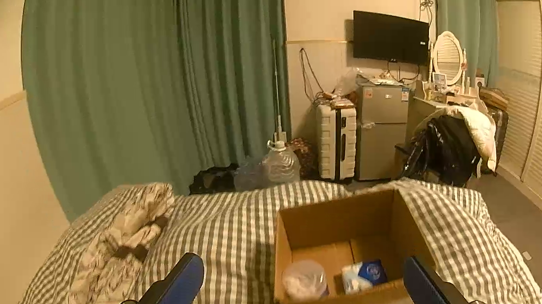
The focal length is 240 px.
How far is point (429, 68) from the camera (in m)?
1.83
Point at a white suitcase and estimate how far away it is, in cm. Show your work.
Pixel: (335, 124)
Edges: (317, 142), (355, 142)
Span in pixels = 355 - 317 = 38 px
Actual span ≈ 29.4 cm
Depth = focal length * actual span / span in pixels = 240 * 29.4 / 38 = 185.7 cm
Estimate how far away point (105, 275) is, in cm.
35.2
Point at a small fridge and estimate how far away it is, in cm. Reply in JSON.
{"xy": [383, 105], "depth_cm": 171.7}
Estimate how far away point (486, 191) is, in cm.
178.7
